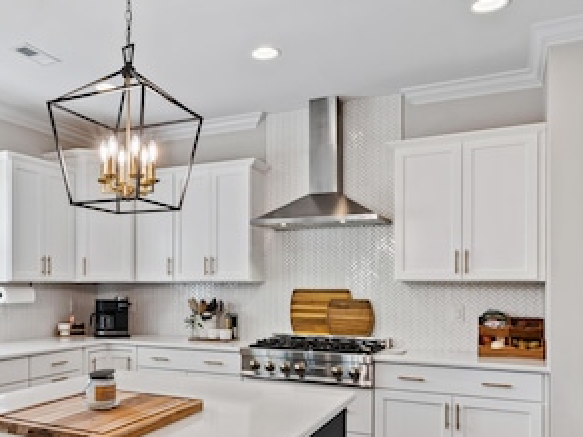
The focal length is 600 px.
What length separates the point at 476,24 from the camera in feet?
11.5

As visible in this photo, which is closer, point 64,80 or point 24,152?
point 64,80

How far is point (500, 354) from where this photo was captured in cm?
395

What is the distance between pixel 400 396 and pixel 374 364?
245 mm

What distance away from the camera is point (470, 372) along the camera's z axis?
3676mm

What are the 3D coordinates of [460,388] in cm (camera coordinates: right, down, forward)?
(98, 102, 369)

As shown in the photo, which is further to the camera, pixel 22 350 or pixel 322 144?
pixel 322 144

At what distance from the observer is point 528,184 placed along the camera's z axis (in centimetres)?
386

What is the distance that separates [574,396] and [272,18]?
2578 mm

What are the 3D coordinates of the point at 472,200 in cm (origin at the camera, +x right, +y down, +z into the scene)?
(110, -10, 401)

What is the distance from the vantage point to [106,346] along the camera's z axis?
4544 mm

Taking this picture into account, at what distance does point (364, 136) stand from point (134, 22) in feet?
6.76

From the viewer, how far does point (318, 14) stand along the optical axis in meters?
3.30

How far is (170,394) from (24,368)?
6.67ft

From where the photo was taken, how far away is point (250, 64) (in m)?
3.95

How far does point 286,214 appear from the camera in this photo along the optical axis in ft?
14.5

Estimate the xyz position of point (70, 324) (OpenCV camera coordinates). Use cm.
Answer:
(-188, 90, 487)

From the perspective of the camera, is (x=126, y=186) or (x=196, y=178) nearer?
(x=126, y=186)

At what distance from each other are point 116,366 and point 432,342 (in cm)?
241

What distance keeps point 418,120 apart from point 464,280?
1.24 m

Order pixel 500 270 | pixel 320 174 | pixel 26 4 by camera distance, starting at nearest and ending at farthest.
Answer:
pixel 26 4 < pixel 500 270 < pixel 320 174

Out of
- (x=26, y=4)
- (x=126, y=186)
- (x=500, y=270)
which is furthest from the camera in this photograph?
(x=500, y=270)

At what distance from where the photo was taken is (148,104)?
4755 mm
